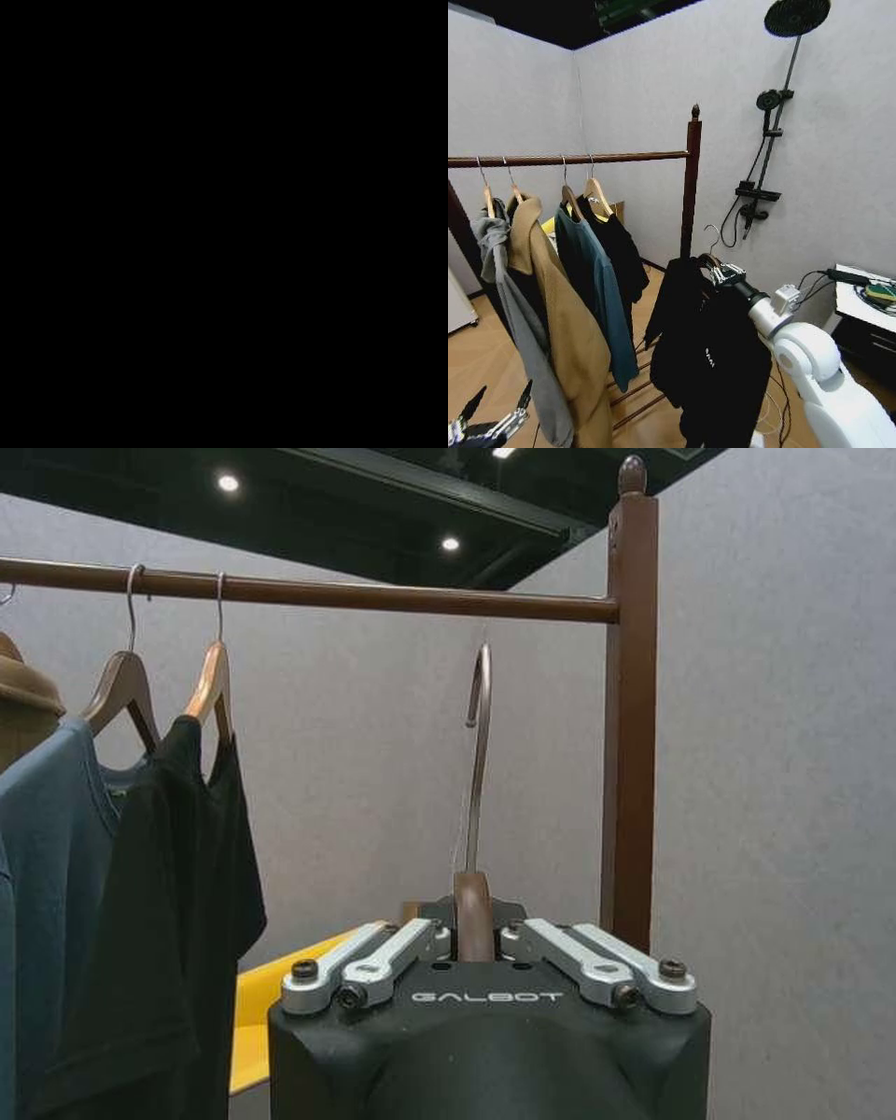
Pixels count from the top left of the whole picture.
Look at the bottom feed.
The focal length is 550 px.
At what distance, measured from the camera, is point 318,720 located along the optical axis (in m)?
1.223

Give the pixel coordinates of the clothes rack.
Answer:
(337, 592)

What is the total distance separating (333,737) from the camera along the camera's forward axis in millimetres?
1234

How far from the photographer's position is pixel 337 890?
1240mm

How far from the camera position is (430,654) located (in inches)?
49.70

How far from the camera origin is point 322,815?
4.049ft
